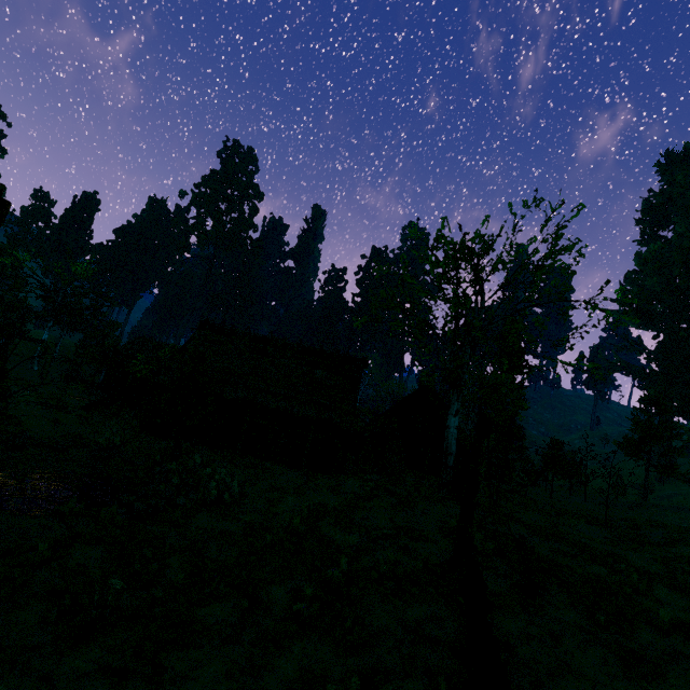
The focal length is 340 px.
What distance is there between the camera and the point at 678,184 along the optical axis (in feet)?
198

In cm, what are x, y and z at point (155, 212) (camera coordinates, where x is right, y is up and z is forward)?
(-4292, 2996, 7825)

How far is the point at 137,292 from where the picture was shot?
75.4 m

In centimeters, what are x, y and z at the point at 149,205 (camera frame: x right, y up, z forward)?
(-4406, 3144, 7769)

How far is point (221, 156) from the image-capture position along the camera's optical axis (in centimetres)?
7388

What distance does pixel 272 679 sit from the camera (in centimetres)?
516

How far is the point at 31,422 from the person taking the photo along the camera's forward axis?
710 inches

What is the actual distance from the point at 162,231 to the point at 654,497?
331 ft

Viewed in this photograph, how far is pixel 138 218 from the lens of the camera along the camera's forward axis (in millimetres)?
76188

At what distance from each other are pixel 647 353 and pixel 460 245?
230 ft

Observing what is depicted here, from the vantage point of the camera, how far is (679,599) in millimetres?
9727

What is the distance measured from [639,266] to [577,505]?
2340 inches

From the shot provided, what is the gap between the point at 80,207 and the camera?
2744 inches

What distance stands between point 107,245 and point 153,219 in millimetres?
15226

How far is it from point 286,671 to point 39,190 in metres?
84.4

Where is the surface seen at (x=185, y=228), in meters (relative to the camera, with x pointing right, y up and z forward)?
(-32.67, 24.03, 70.88)

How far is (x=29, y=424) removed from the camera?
1775cm
